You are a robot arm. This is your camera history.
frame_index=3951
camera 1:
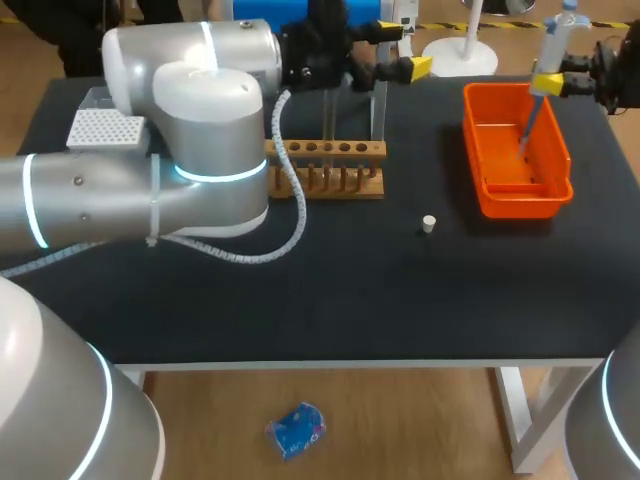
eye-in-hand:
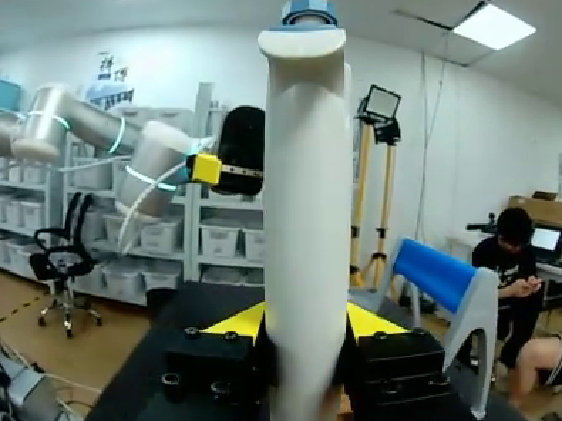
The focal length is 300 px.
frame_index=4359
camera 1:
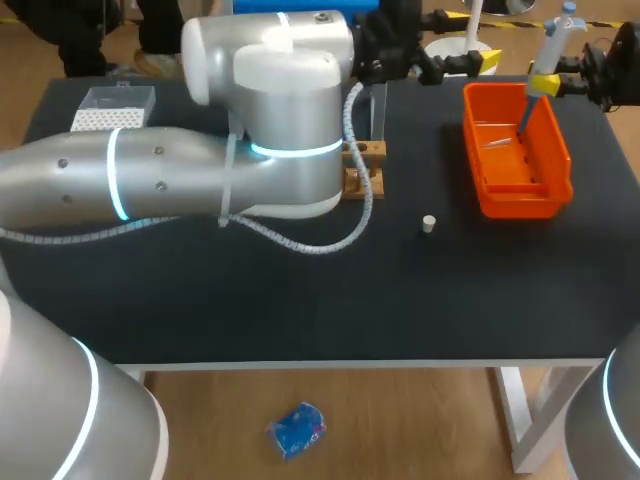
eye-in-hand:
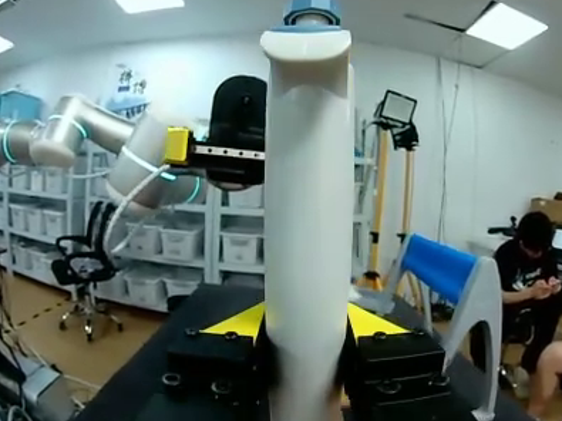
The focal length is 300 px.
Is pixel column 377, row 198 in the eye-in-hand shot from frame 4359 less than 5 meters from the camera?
Yes
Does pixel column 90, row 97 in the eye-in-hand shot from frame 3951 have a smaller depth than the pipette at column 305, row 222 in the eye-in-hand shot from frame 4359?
No
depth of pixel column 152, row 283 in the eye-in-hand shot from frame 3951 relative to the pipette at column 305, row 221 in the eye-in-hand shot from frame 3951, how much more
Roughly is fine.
Approximately 2.1 meters
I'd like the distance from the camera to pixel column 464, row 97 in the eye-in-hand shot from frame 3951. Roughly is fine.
Approximately 2.7 meters
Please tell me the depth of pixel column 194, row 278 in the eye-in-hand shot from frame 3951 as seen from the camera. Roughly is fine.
Approximately 2.2 meters
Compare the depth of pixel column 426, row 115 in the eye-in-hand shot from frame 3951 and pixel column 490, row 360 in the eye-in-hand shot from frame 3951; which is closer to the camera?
Pixel column 490, row 360 in the eye-in-hand shot from frame 3951
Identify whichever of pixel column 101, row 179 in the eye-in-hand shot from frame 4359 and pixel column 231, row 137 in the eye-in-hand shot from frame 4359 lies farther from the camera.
Pixel column 101, row 179 in the eye-in-hand shot from frame 4359
